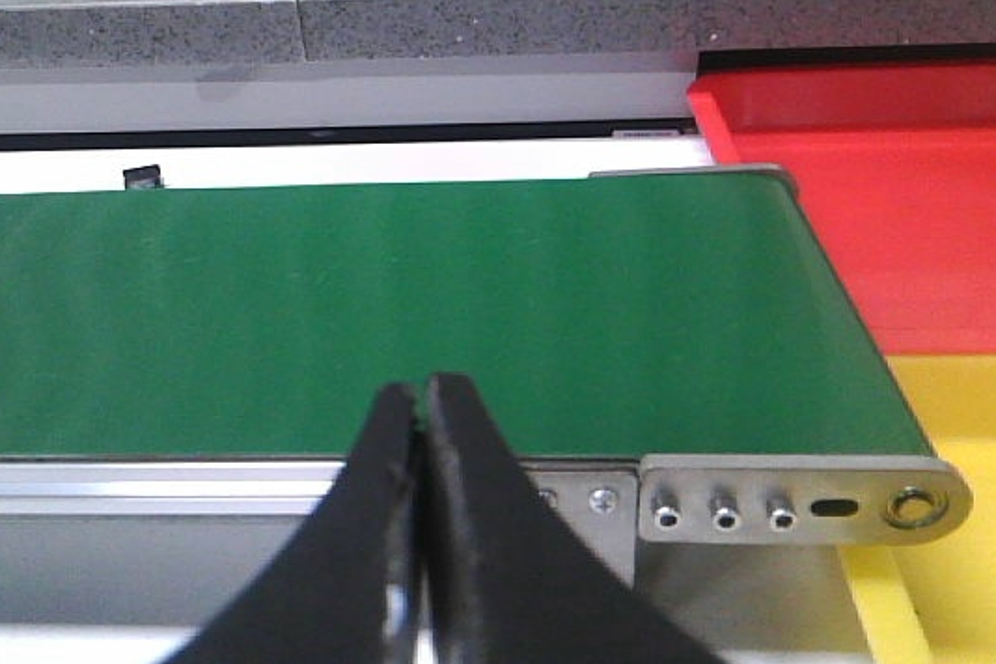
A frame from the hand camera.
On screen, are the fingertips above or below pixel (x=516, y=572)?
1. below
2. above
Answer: 2. above
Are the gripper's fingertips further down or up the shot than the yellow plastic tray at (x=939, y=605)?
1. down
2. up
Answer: 2. up
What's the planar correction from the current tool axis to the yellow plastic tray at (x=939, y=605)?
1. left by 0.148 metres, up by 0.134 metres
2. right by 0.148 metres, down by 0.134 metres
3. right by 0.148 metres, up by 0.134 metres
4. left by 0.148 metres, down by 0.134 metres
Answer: 2. right by 0.148 metres, down by 0.134 metres
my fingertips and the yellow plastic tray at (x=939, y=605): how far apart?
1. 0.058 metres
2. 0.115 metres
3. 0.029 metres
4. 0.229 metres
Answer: 4. 0.229 metres
